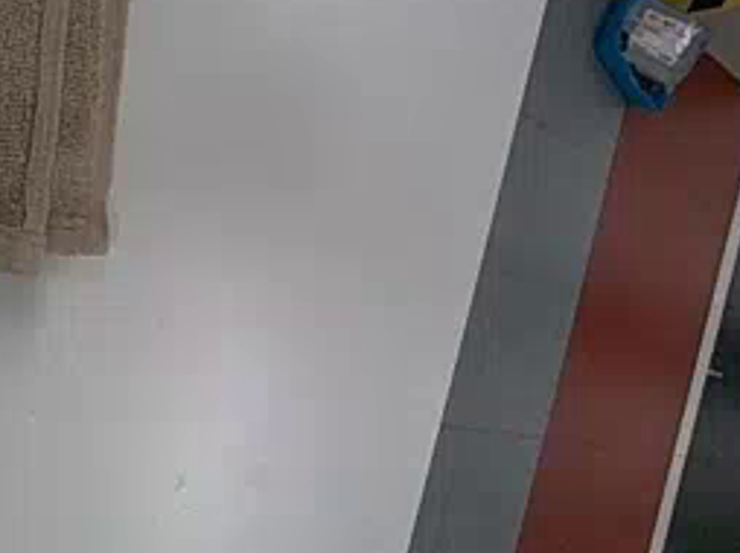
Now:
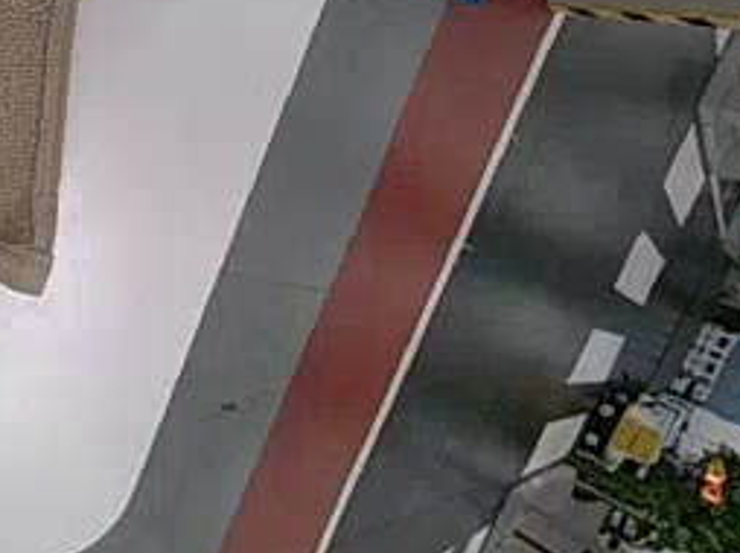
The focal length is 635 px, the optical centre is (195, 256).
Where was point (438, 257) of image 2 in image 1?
[680, 386]
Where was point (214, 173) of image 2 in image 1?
[421, 324]
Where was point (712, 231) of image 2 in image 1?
out of view
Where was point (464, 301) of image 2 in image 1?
[726, 441]
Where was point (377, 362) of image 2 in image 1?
[622, 522]
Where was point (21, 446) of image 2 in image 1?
out of view
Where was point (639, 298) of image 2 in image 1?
out of view
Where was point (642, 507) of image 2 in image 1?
out of view
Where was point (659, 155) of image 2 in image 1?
out of view
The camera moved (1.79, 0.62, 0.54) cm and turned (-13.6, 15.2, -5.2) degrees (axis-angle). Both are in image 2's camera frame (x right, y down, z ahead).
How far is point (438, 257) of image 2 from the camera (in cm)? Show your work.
In image 1: (680, 386)
Lens distortion: small
Without the rotation = (680, 386) rotated by (13.6, -15.2, 5.2) degrees = (441, 255)
Parallax in x = 441 - 438 = 3 px, too small to triangulate
Estimated depth ≈ 264.7 cm
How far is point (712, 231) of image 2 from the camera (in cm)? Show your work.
In image 1: out of view, so can't triangulate
Estimated depth ≈ 857.1 cm
